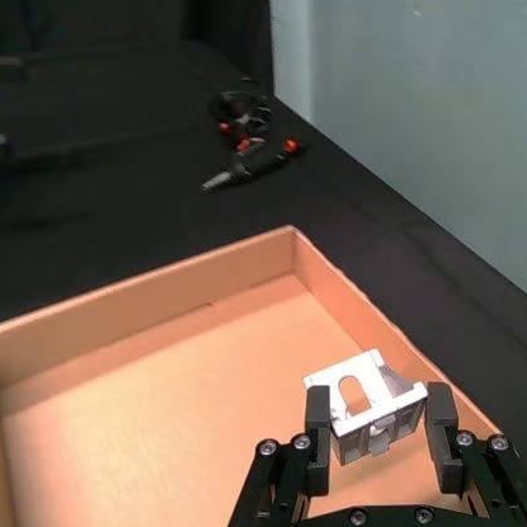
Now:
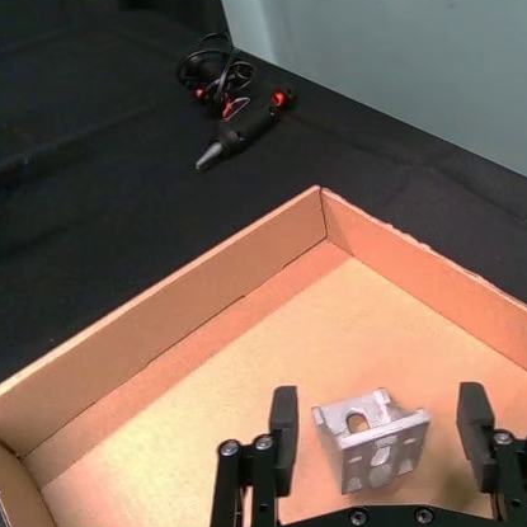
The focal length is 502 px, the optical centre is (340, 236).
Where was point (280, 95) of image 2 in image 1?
[291, 143]
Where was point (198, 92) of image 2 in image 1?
[222, 125]
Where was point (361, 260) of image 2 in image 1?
[315, 296]
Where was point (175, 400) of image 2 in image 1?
[129, 375]
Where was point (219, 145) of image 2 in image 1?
[227, 174]
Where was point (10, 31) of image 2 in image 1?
[82, 36]
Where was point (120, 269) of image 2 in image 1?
[115, 260]
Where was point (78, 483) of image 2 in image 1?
[32, 422]
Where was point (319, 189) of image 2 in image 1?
[293, 230]
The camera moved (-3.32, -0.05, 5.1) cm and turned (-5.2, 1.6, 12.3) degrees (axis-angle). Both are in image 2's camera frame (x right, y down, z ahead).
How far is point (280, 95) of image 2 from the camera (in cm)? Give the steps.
Same point in image 1: (291, 143)
Lens distortion: small
Without the rotation = (291, 143) rotated by (5.2, -1.6, -12.3) degrees = (252, 109)
Shift in x = 252 - 280 = -28 px
Pixels from centre = 252 - 340 = -88 px
Depth = (focal length · move right - pixels from centre · move ahead) / shift = (502 · (-3.32) - (-88) · 5.1) / (-28) = (-1666.64 - (-448.8)) / (-28) = -1217.84 / (-28) = 43.5 cm
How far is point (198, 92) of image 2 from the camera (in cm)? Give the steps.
Same point in image 1: (222, 125)
Lens distortion: small
Without the rotation = (222, 125) rotated by (5.2, -1.6, -12.3) degrees = (178, 106)
Shift in x = 178 - 198 = -20 px
Pixels from centre = 178 - 340 = -162 px
Depth = (focal length · move right - pixels from centre · move ahead) / shift = (502 · (-3.32) - (-162) · 5.1) / (-20) = (-1666.64 - (-826.2)) / (-20) = -840.44 / (-20) = 42.0 cm
